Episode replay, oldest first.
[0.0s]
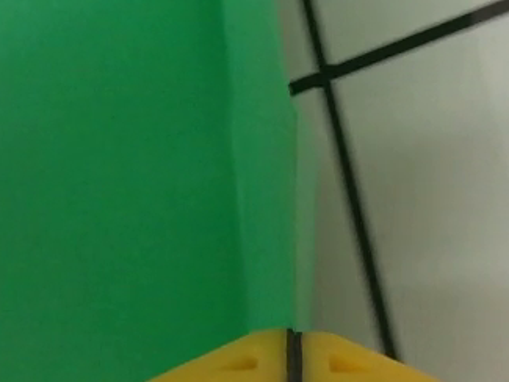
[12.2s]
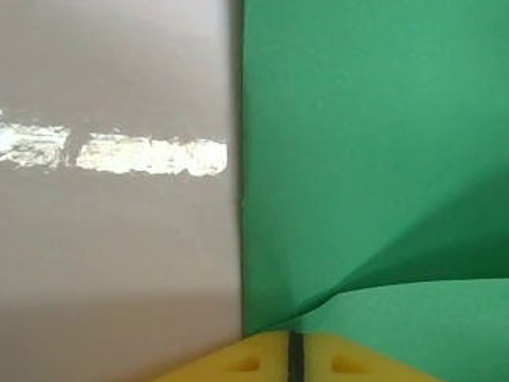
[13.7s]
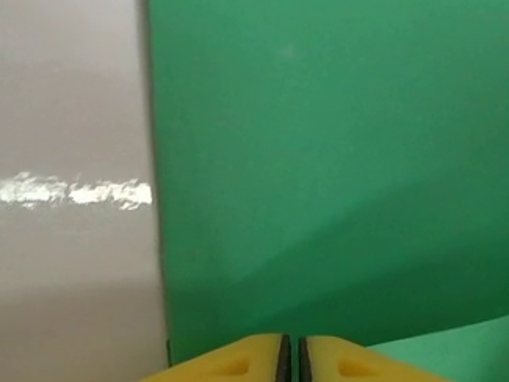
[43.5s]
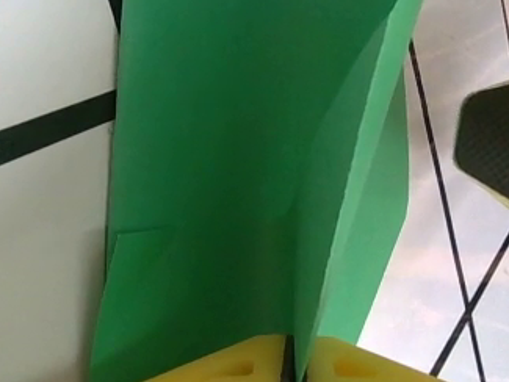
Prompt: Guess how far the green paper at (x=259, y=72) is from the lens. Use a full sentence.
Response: In camera coordinates, the green paper at (x=259, y=72) has a depth of 0.100 metres.

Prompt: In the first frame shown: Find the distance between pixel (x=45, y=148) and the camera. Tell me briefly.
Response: The z-distance from the camera to pixel (x=45, y=148) is 0.125 metres.

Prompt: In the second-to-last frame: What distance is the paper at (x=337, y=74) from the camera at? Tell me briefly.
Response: The paper at (x=337, y=74) is at a depth of 0.119 metres.

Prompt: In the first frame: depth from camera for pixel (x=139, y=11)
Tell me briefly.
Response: In camera coordinates, pixel (x=139, y=11) has a depth of 0.146 metres.

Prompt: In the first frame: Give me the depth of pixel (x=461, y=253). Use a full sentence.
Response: The distance from the camera to pixel (x=461, y=253) comes out to 0.132 metres.

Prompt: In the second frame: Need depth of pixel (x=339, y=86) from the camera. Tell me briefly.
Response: The camera sees pixel (x=339, y=86) at a depth of 0.098 metres.

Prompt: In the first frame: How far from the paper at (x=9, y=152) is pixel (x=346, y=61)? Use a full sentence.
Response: distance from pixel (x=346, y=61) to the paper at (x=9, y=152) is roughly 0.079 metres

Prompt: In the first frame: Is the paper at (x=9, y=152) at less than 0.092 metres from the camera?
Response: No.

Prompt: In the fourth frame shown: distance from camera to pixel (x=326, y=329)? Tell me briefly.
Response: The camera is separated from pixel (x=326, y=329) by 0.128 metres.

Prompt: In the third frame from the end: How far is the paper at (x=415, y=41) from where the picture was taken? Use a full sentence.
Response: Measured from the camera, the paper at (x=415, y=41) is 0.108 metres away.

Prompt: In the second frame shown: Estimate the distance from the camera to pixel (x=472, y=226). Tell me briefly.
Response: The depth of pixel (x=472, y=226) is 0.128 metres.

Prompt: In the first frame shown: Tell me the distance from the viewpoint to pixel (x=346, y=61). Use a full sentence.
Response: The distance from the camera to pixel (x=346, y=61) comes out to 0.150 metres.

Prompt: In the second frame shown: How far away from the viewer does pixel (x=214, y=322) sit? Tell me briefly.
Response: Looking through the camera, pixel (x=214, y=322) is about 0.089 metres away.

